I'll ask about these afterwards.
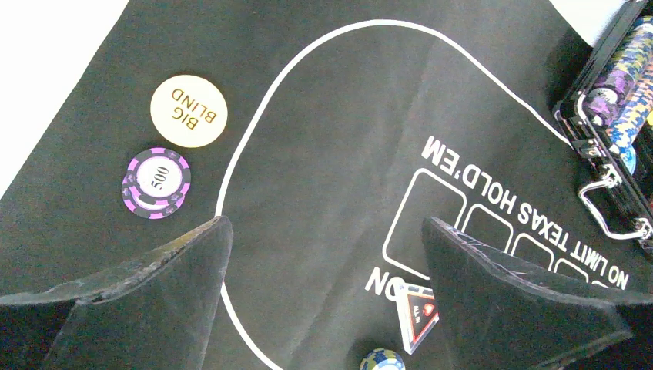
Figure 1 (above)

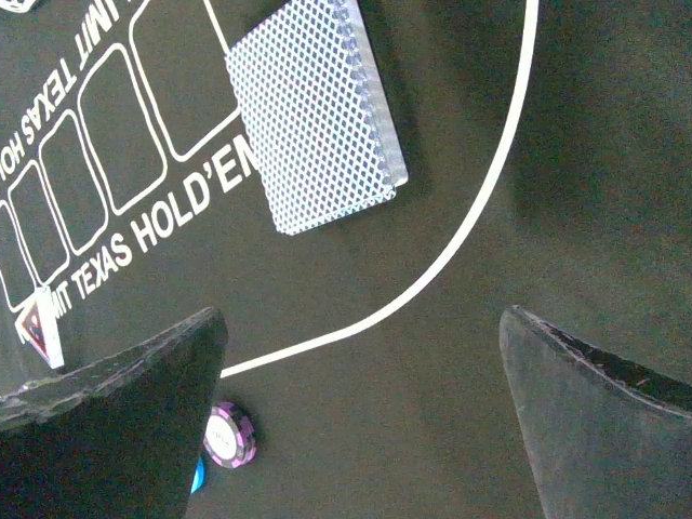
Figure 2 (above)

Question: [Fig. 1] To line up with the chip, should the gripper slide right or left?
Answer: left

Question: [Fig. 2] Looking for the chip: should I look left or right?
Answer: left

